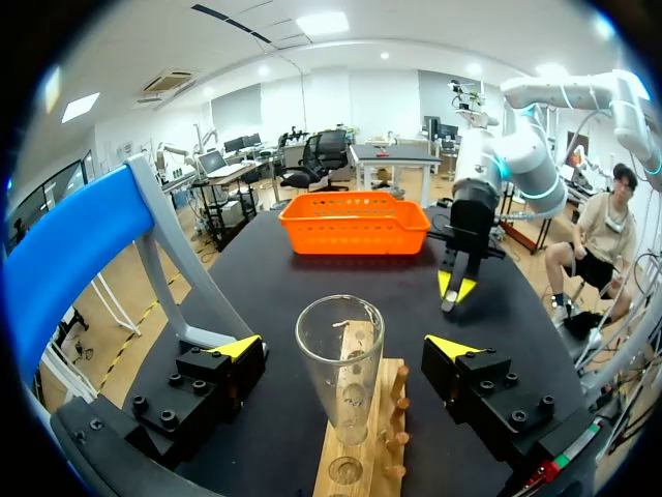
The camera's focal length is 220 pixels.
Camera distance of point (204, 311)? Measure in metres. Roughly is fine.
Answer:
0.33
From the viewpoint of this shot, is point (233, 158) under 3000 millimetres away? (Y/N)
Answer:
N
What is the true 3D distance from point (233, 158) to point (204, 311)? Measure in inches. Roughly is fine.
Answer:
207
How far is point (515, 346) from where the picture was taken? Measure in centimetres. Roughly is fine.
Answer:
23
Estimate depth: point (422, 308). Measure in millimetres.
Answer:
316
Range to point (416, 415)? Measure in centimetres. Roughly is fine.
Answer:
18
